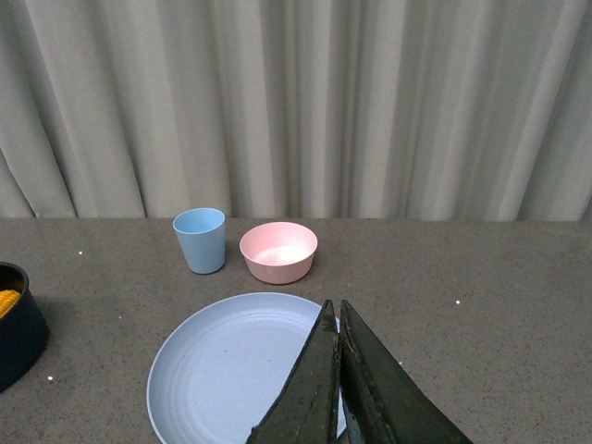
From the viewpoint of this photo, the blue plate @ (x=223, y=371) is 41.3 centimetres away.
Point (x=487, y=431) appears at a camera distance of 35.4 centimetres.
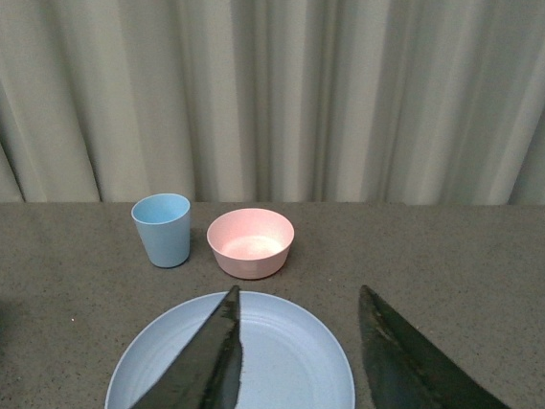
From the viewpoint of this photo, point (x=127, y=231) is 60.7 centimetres away.
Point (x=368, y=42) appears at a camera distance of 55.9 centimetres.
